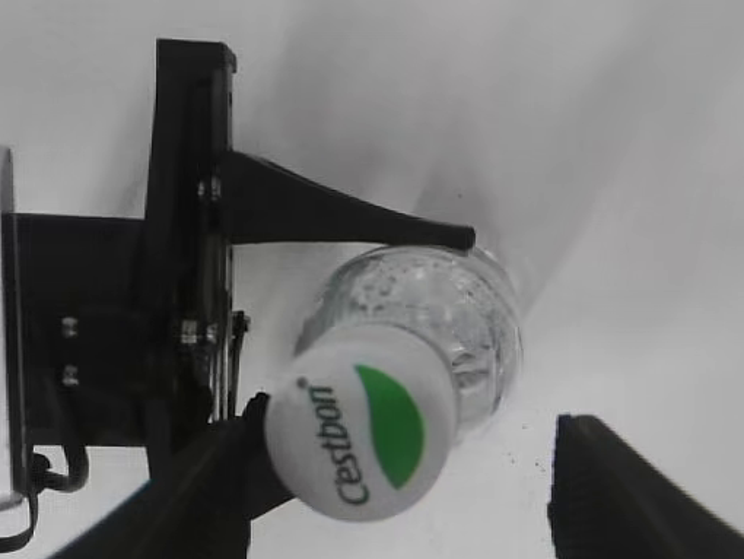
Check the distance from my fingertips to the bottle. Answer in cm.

Around 2.0 cm.

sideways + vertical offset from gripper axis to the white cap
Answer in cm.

Left 0.6 cm, then up 1.3 cm.

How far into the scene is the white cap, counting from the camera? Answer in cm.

Around 11.3 cm.

